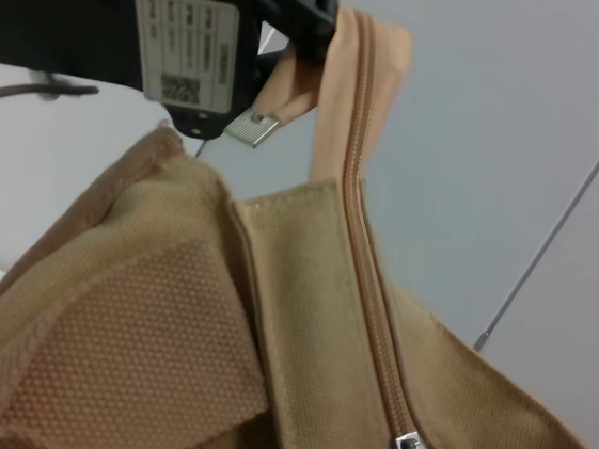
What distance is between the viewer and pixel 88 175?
0.689m

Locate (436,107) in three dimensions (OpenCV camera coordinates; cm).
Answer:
(12.0, -10.4, 57.4)

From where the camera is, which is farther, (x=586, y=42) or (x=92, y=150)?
(x=92, y=150)

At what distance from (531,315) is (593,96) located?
0.174 metres

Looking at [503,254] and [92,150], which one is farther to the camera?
[92,150]

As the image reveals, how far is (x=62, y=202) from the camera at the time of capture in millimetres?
683

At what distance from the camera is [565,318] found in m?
0.458

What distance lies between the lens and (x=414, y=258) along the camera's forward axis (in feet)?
1.758

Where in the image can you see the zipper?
[364, 261]

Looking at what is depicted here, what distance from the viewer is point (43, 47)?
0.242 metres

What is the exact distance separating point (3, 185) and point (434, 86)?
425 mm

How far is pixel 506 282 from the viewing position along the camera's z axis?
0.487 m

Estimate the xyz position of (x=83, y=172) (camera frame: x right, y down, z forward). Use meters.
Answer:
(-0.228, -0.055, 0.684)

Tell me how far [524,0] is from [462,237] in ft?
0.704

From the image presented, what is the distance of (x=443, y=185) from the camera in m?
0.544

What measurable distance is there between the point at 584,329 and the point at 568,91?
7.35 inches

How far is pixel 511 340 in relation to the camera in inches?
18.54

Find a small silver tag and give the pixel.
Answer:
(254, 130)
